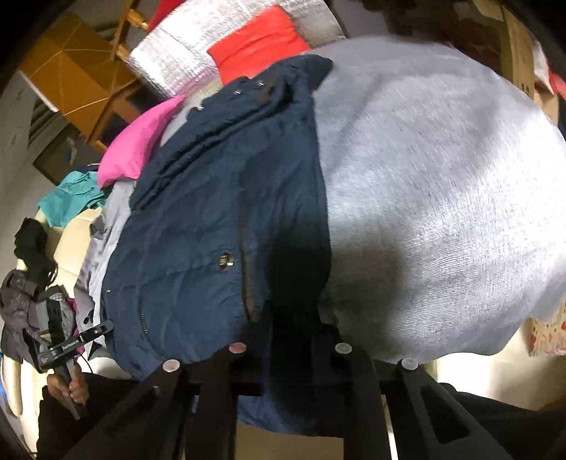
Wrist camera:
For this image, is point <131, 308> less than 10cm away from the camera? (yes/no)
No.

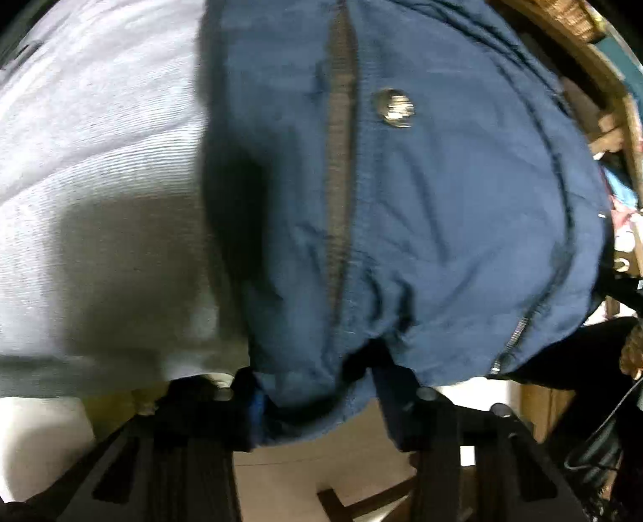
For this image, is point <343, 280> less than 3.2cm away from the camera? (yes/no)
No.

